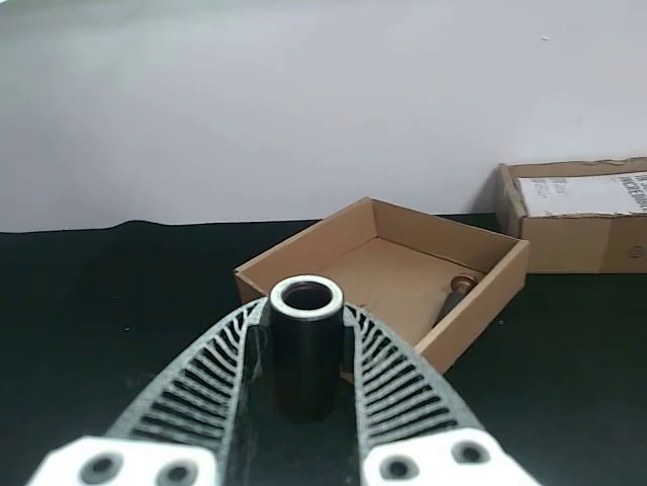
1. Checking: how far is point x=321, y=55 from my camera right now?
Approximately 41.3 centimetres
2. In this picture, how far from the camera is point x=129, y=290?
Approximately 42.8 centimetres
3. Point x=605, y=288 is how far from the camera?
Approximately 33.5 centimetres
4. From this vantage point, how far off is point x=470, y=132?
Approximately 43.1 centimetres
5. Distance of point x=605, y=288 relative to point x=470, y=132?
Approximately 17.8 centimetres
6. Give the depth of point x=616, y=239 relative to the camera.
Approximately 34.3 centimetres
7. What's the distance between point x=105, y=332 and point x=321, y=55?
Approximately 30.2 centimetres
